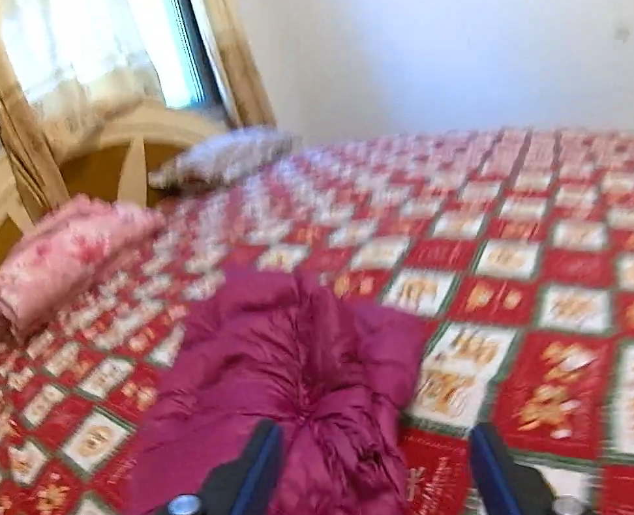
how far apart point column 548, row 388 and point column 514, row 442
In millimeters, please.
66 mm
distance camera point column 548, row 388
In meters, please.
0.283 m
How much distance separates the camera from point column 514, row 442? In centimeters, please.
24.9 cm
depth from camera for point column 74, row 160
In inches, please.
55.5 in
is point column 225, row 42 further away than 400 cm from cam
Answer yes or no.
No
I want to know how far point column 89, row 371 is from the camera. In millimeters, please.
550 mm
